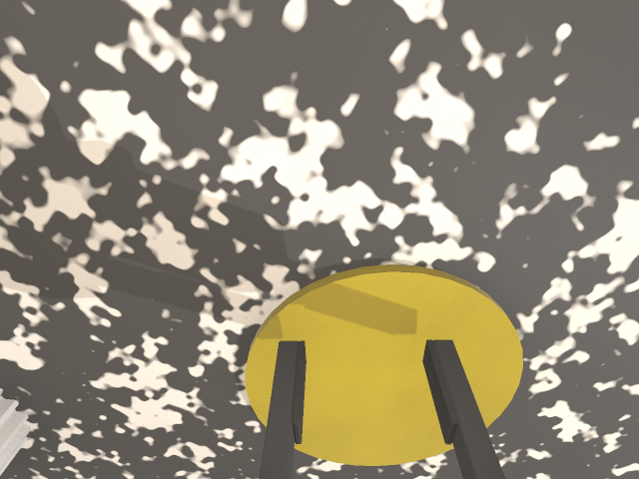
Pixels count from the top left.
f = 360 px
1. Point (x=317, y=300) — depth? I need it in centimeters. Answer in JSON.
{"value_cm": 11.0}
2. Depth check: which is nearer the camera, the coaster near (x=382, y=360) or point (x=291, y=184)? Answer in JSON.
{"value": "point (x=291, y=184)"}
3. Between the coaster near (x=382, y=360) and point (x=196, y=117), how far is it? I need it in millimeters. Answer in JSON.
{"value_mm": 94}
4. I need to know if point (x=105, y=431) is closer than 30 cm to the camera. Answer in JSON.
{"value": true}
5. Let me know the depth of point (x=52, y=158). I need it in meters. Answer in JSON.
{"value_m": 0.093}
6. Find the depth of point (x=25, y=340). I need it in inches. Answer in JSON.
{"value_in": 4.8}
